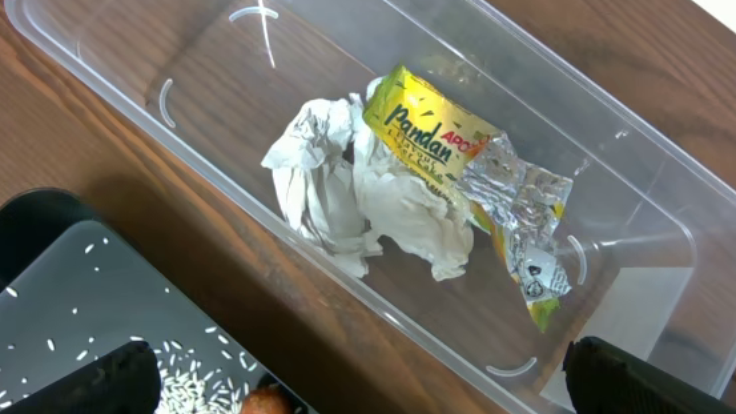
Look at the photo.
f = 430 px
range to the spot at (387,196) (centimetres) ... 23.1
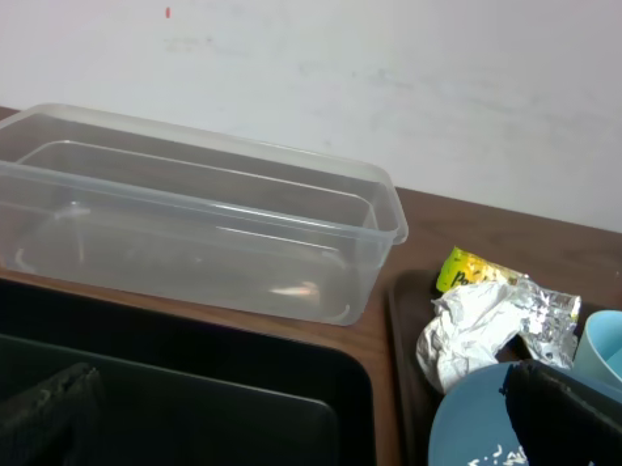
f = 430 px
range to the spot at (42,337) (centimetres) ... 27.6
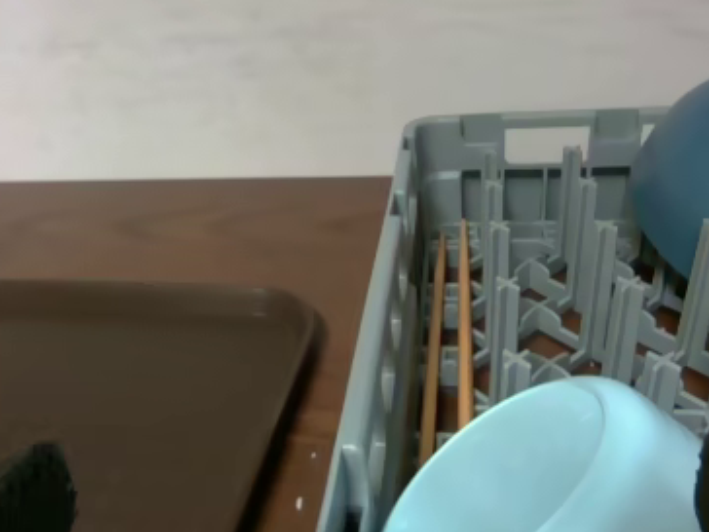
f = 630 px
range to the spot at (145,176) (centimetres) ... 67.7
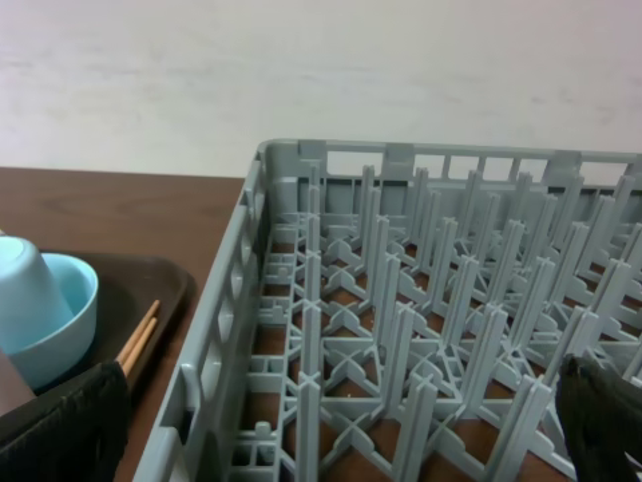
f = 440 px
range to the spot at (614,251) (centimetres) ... 44.2
